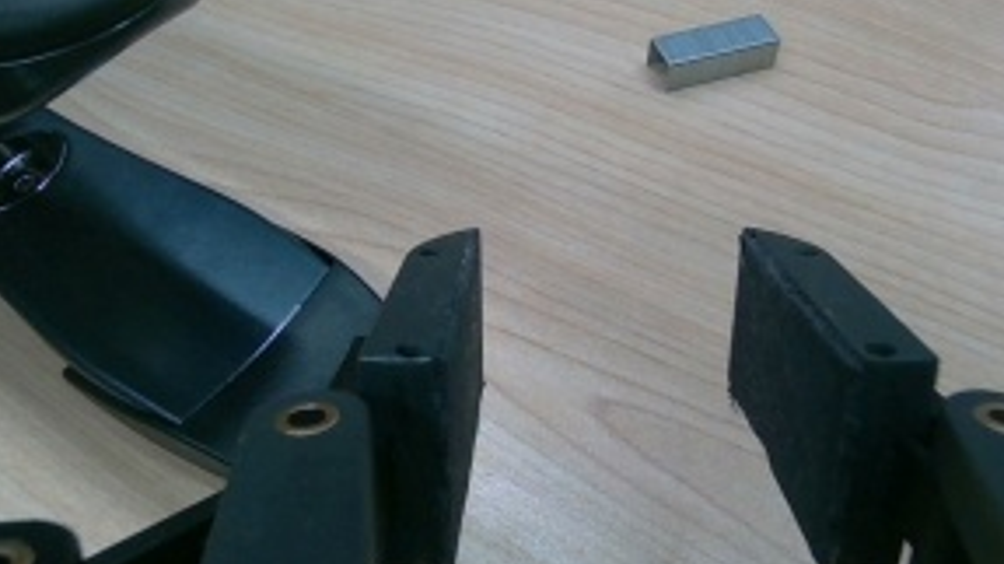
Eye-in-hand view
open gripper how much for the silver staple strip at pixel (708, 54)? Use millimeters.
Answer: 16 mm
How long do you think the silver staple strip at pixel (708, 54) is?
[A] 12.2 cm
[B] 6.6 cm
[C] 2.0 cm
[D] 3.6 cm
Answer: D
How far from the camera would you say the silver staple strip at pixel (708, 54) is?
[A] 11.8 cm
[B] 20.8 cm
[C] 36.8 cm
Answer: B
